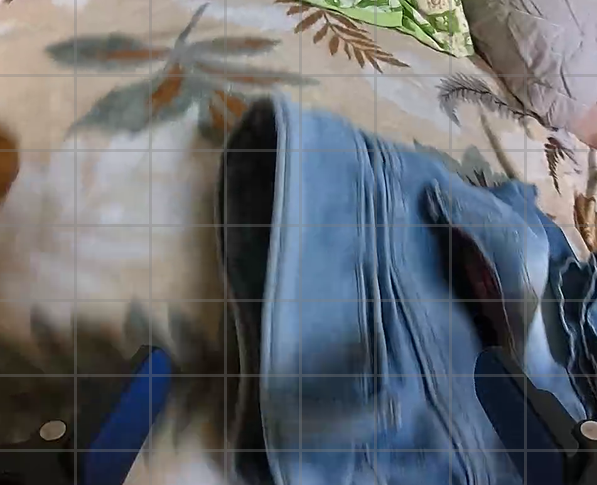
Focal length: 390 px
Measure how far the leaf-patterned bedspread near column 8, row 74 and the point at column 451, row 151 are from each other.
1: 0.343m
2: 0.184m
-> 1
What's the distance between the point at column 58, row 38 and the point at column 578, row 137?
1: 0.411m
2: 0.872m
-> 2
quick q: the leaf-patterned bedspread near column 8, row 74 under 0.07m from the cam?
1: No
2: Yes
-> 1
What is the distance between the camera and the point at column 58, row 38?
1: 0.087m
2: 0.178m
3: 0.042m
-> 2
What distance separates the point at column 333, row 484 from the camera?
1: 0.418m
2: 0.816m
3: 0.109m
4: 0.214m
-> 3
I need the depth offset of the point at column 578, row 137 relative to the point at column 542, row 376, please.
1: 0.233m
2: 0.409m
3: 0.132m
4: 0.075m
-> 2
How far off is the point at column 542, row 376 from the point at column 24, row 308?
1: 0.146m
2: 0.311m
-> 2
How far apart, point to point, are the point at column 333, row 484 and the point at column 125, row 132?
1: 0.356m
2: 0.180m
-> 2
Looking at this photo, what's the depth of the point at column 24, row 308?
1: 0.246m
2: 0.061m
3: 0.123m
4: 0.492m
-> 3
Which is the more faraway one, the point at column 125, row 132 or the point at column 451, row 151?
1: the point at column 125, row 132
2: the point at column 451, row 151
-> 2
